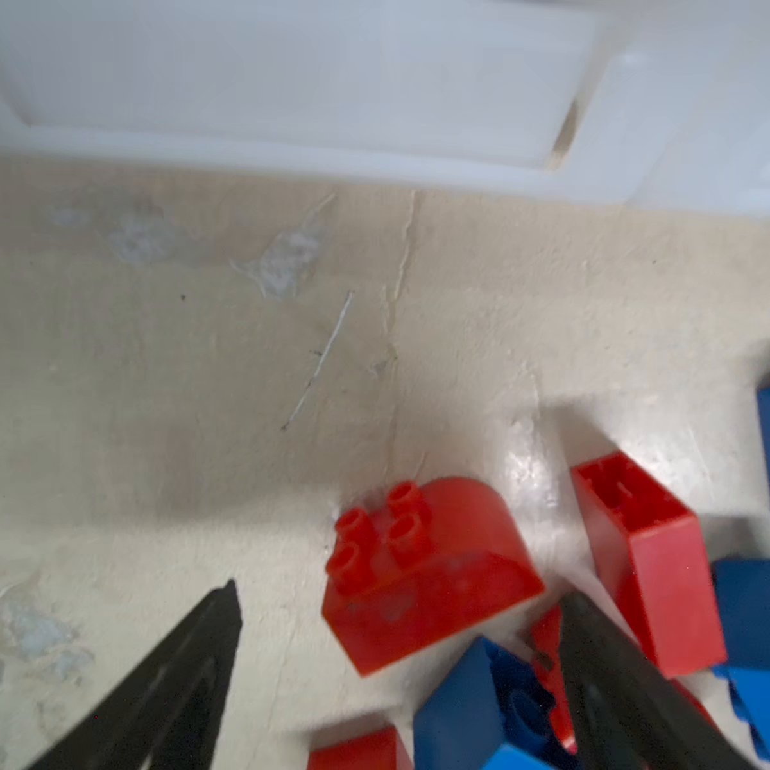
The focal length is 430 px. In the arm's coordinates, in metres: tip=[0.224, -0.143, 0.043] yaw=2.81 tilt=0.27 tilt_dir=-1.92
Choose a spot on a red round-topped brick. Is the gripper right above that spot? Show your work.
Red round-topped brick: at (431, 573)
Where the gripper would land: (392, 610)
Offset right in the image ~ 0.008 m
Offset up in the image ~ 0.009 m
Image right, in the arm's axes = (cos(yaw), sin(yaw)) = (cos(2.81), sin(2.81)) = (-0.946, 0.326)
Image up, in the arm's axes = (-sin(yaw), cos(yaw)) = (-0.326, -0.946)
Move = offset right * image right + offset up * image up = 0.008 * (-0.946, 0.326) + 0.009 * (-0.326, -0.946) = (-0.011, -0.006) m
Goal = tip + move = (0.224, -0.143) + (-0.011, -0.006) = (0.213, -0.149) m
Distance to move = sqrt((-0.011)**2 + (-0.006)**2) = 0.013 m
Lined up (within 0.02 m)? 0.013 < 0.02, so yes
